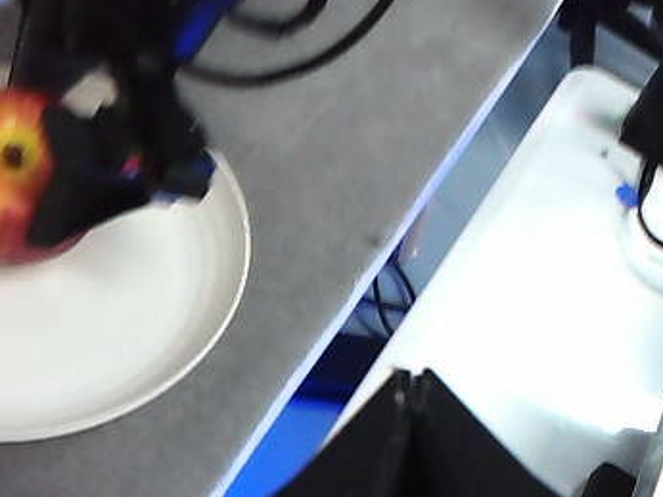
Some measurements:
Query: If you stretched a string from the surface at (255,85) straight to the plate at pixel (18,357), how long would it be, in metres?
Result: About 0.213m
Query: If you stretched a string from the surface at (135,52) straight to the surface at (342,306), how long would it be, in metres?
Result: About 0.181m
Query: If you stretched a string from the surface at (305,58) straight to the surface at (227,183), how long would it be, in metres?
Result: About 0.120m
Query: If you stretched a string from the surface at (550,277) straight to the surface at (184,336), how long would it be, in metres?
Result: About 0.220m
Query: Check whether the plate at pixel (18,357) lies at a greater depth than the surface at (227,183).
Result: No
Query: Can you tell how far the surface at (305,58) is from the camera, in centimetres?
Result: About 54.5cm
